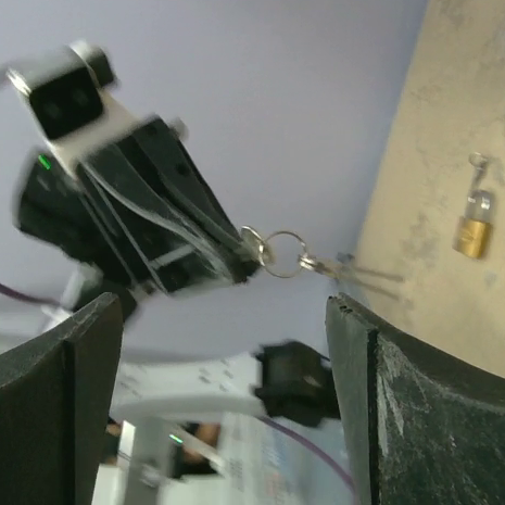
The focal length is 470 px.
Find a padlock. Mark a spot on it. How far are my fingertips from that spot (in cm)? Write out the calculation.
Where the fingertips would meet: at (224, 300), depth ≈ 15.0 cm
Padlock: at (475, 228), depth ≈ 40.6 cm
Forward = object depth - fingertip depth = 40.6 - 15.0 = 25.6 cm
Right of the fingertips ≈ 21.4 cm
Down from the fingertips ≈ -3.6 cm
Total distance = √(forward² + right² + down²) = √(25.6² + 21.4² + (-3.6)²) = 33.6 cm
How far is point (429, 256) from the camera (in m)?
0.503
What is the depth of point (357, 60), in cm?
66.0
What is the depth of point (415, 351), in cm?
9.5
